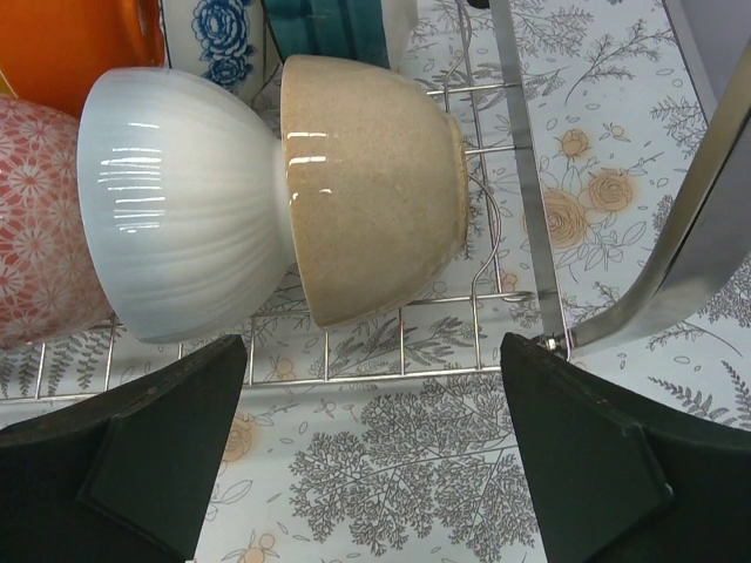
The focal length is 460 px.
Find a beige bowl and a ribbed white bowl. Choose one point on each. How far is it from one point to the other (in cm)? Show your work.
Beige bowl: at (376, 189), depth ≈ 15.3 cm
Ribbed white bowl: at (189, 235), depth ≈ 15.8 cm
Difference across the image ≈ 6.6 cm
Depth difference = 15.8 − 15.3 = 0.5 cm
Distance = √(difference across the image² + depth difference²) = √(6.6² + 0.5²) = 6.6 cm
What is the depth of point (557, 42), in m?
0.32
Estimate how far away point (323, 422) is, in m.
0.27
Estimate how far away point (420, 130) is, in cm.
16.1
